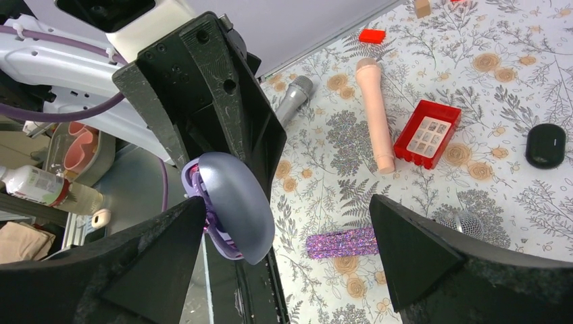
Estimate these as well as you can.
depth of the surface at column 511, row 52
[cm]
48.3 centimeters

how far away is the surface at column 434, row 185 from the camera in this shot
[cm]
44.3 centimeters

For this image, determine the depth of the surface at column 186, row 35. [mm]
173 millimeters

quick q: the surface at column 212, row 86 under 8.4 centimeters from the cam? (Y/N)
N

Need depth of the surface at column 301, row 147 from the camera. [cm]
58.4 centimeters

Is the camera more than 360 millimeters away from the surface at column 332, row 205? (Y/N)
Y

